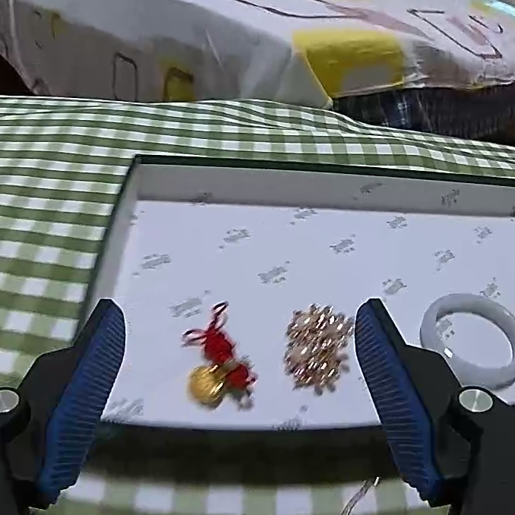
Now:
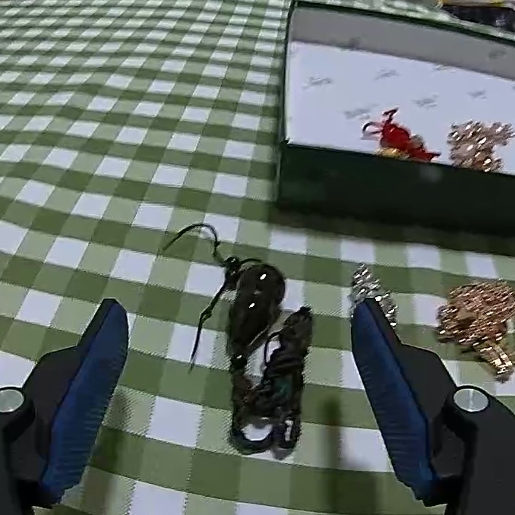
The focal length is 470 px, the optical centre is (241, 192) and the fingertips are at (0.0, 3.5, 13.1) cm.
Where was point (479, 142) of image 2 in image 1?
[315, 345]
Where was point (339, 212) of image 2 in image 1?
[139, 451]
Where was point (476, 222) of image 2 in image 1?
[298, 447]
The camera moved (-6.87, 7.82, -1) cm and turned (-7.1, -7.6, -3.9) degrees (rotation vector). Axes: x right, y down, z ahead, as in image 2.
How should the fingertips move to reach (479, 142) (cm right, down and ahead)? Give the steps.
Match in image 1: (315, 345)
Lens distortion: significant, but it mostly cancels in the depth
Without the rotation = (315, 345) rotated by (7.1, 7.6, 3.9) degrees = (368, 293)
Shift in y = 293 − 142 = 151 px
Pixels from centre = 293 − 192 = 101 px
Depth = (focal length × move down − pixels from centre × move ahead) / shift = (470 × 7.82 − 101 × (-1)) / 151 = (3675.4 − (-101)) / 151 = 3776.4 / 151 = 25.0 cm
Right of the camera ≈ 14.0 cm
Down from the camera ≈ -3.0 cm
Offset = (right, down, depth) − fingertips = (14.0, -3.0, 25.0) − (0.0, 3.5, 13.1) = (14.0, -6.5, 11.9) cm
Would closing now pinch that exact spot? no
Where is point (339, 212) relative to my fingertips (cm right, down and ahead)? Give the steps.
Match in image 1: (139, 451)
Lens distortion: too large to triangulate
Depth ≈ 20.0 cm
Right of the camera = (x − centre x) × depth / focal length = (339 − 241) × 20.0 / 470 = 4.2 cm
Down from the camera = (y − centre y) × depth / focal length = (212 − 192) × 20.0 / 470 = 0.9 cm
Offset = (right, down, depth) − fingertips = (4.2, 0.9, 20.0) − (0.0, 3.5, 13.1) = (4.2, -2.6, 6.9) cm
Would closing now pinch that exact spot? no
